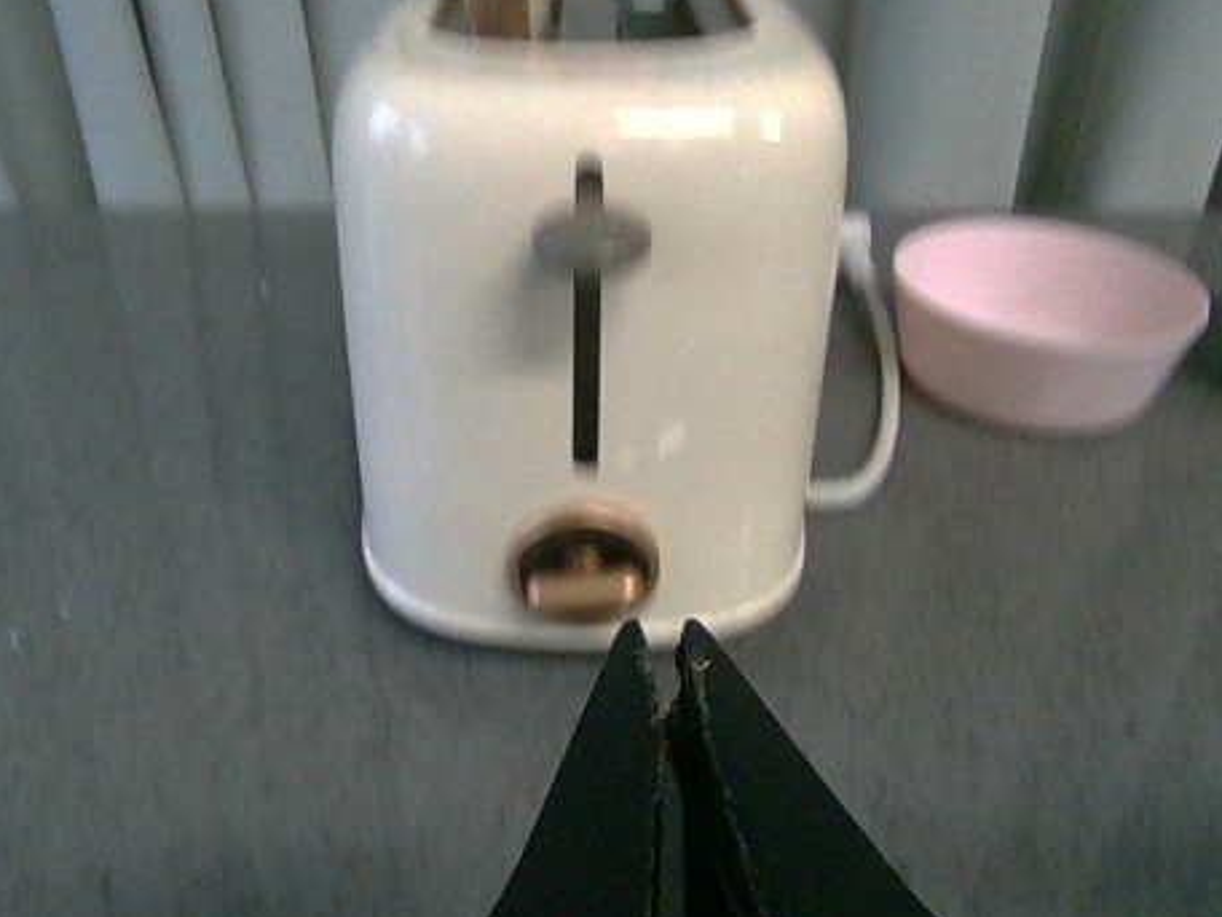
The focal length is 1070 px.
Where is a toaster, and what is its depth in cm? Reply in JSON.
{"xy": [588, 215], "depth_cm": 21.5}
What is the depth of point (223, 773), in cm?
27.1
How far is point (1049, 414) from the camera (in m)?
0.394
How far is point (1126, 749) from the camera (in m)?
0.278
